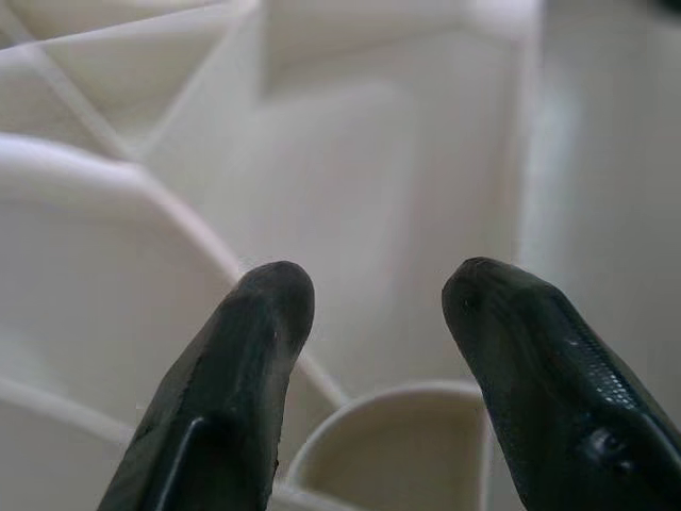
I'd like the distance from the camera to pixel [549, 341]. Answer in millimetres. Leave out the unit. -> 63
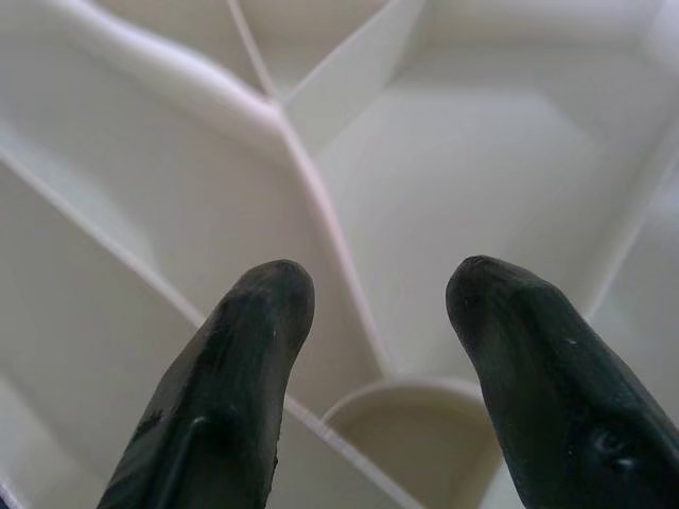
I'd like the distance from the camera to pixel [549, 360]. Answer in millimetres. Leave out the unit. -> 64
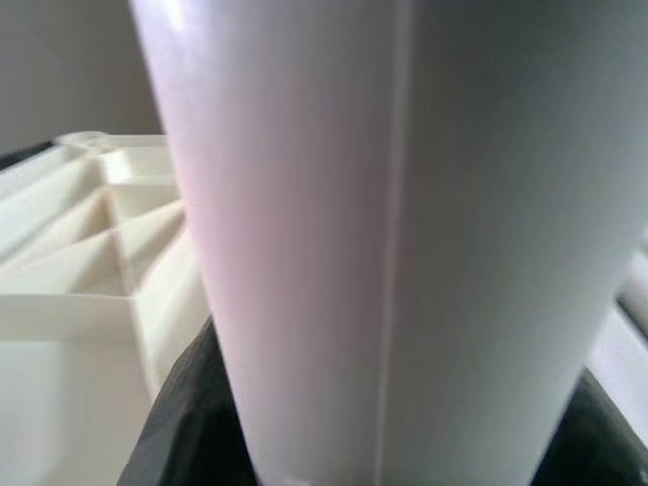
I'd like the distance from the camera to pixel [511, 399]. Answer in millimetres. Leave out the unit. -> 59
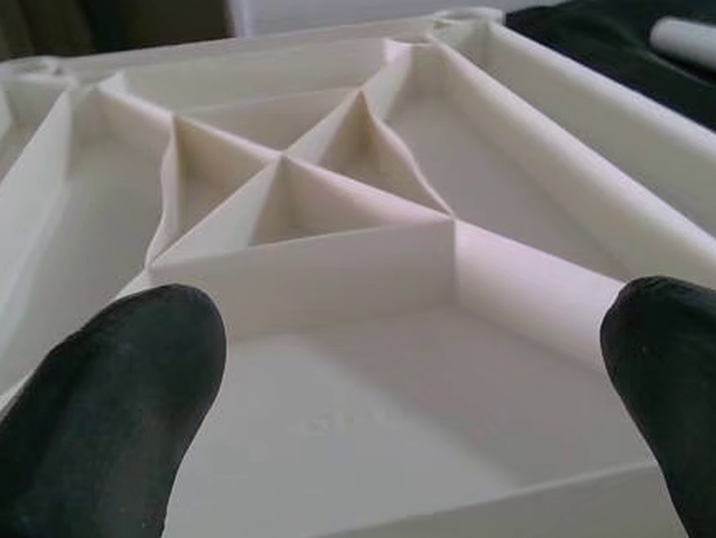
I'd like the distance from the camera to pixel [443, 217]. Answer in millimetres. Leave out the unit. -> 209
